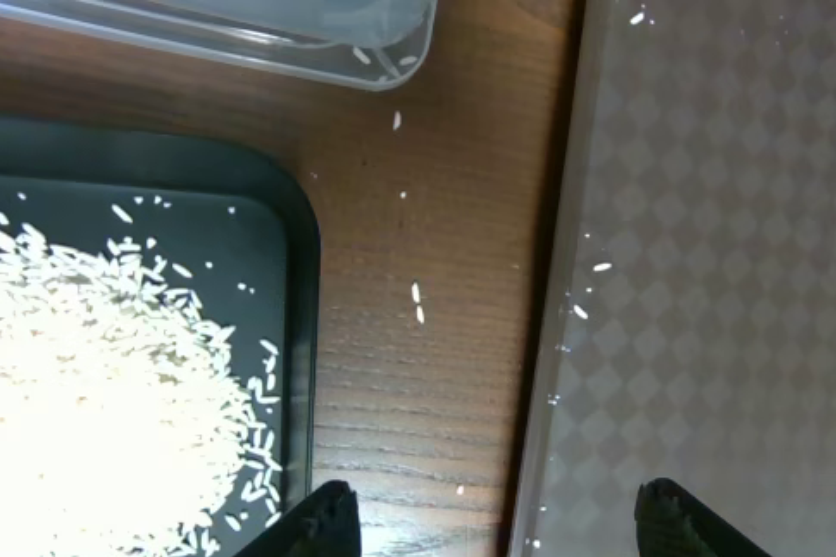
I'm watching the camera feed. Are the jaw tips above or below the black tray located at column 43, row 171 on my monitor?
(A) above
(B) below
(B) below
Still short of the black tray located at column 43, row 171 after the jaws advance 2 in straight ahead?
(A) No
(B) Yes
(B) Yes
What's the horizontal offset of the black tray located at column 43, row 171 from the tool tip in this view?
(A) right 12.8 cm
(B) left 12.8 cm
(B) left 12.8 cm
